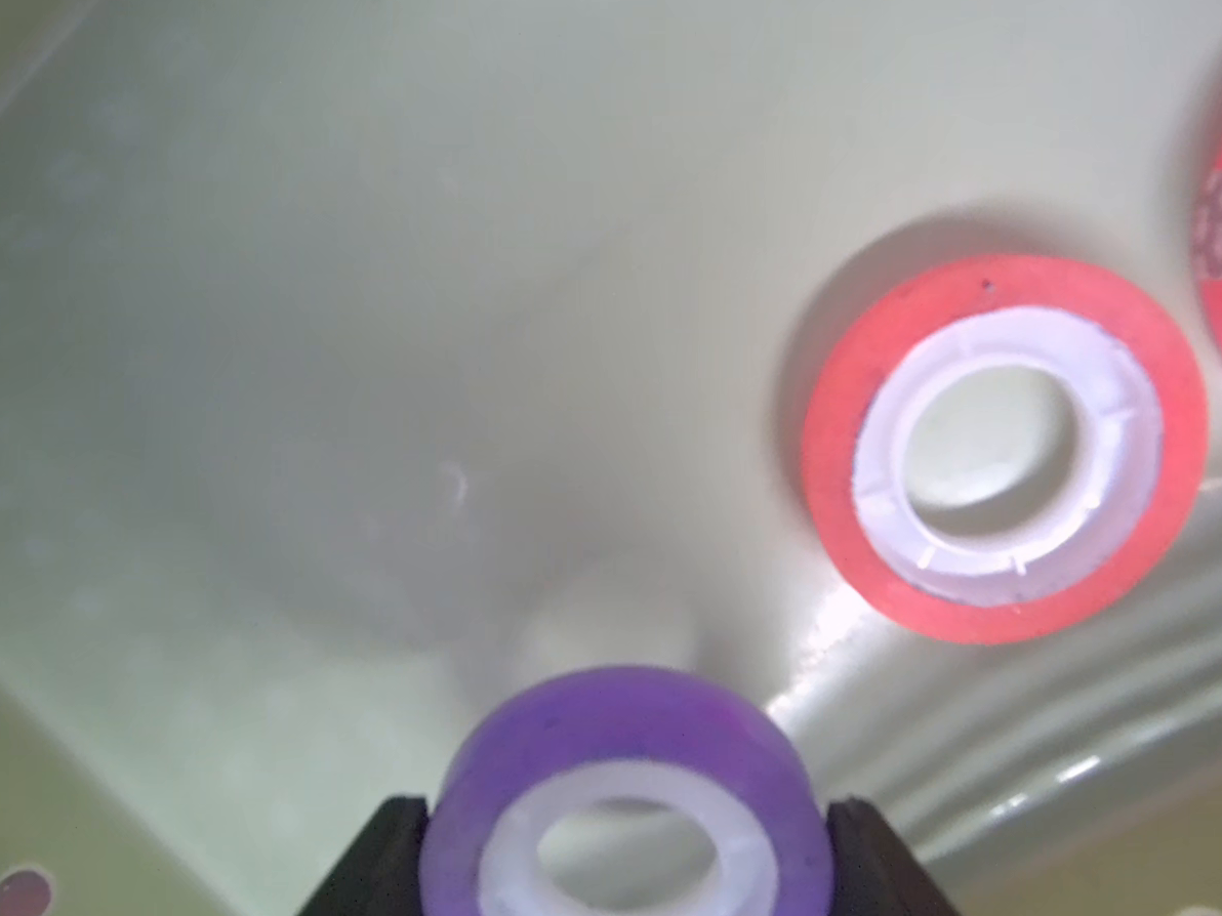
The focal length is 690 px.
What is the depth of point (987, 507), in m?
0.104
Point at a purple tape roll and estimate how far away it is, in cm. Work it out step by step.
Pixel: (608, 735)
Edges: (430, 825), (824, 825)
Apparent span = 824 - 430 = 394 px
Actual span: about 4.7 cm
Distance from the camera = focal length * actual span / apparent span = 690 * 4.7 / 394 = 8.2 cm
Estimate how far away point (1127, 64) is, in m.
0.090
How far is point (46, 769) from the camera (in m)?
0.120
